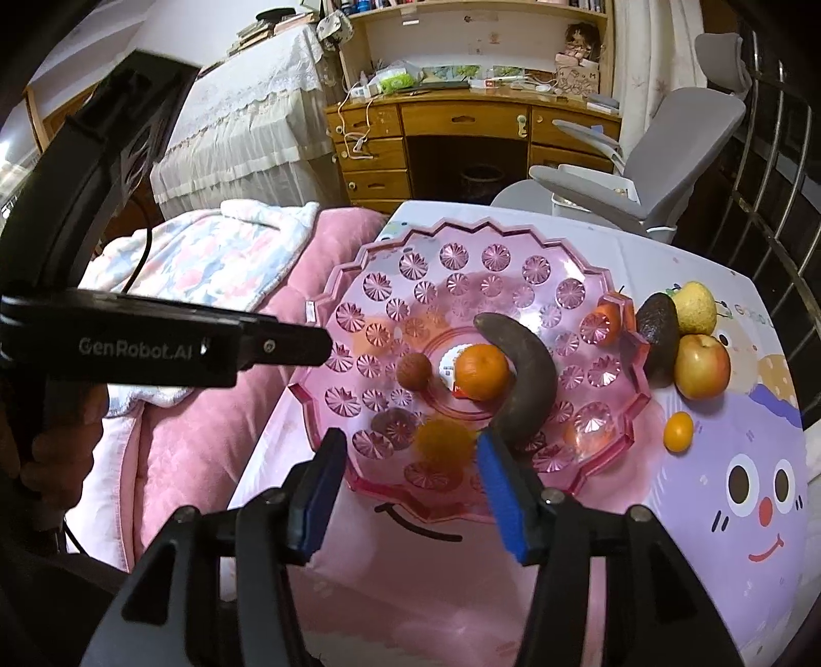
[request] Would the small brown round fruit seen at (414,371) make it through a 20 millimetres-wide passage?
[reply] no
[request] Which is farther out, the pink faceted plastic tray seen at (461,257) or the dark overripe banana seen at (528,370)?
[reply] pink faceted plastic tray
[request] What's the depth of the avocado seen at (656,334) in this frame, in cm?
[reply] 21.3
